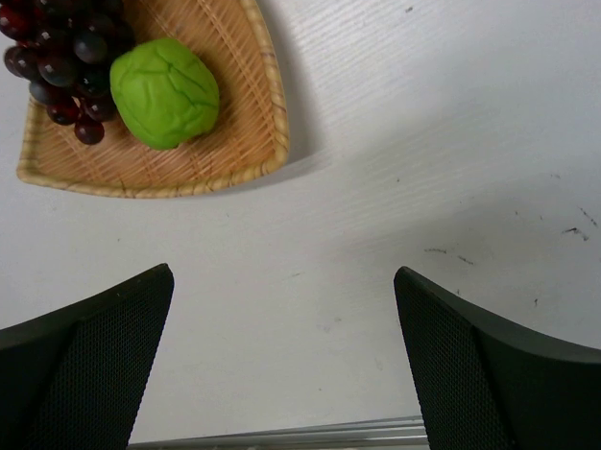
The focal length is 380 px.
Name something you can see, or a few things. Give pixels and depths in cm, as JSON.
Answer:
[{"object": "fruit bowl", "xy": [246, 60], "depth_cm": 25.8}, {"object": "grapes", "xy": [63, 51], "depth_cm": 23.6}]

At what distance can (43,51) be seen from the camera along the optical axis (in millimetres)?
234

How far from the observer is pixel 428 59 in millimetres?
236

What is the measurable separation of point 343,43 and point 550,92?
13.0 cm

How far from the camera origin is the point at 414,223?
27.1 cm

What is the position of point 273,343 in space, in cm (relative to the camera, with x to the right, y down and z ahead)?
(-2.6, 11.2, 35.1)

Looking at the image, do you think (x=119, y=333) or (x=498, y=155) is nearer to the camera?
(x=119, y=333)

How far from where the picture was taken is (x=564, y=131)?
0.22 m

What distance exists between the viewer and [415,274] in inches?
5.18

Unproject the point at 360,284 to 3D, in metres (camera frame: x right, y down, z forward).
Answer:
(0.048, 0.048, 0.301)

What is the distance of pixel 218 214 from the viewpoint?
0.33 m

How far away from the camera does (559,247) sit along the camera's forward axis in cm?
24.4

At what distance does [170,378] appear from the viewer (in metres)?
0.42

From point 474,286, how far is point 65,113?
0.32 metres

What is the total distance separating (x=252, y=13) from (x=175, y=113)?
0.08 m

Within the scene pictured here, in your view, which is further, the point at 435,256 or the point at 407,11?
the point at 435,256

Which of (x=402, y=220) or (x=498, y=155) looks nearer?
(x=498, y=155)

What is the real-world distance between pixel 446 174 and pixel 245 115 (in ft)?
0.48
